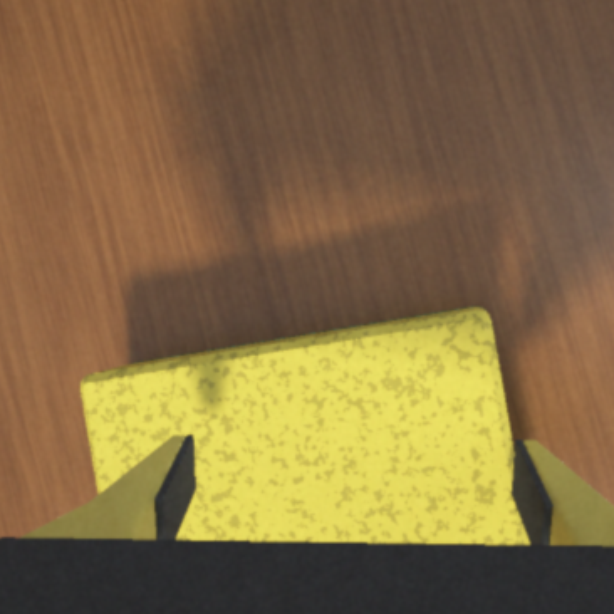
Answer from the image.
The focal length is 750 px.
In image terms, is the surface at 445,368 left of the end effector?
no
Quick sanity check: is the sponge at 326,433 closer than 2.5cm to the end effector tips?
yes
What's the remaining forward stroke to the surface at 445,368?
1.3cm
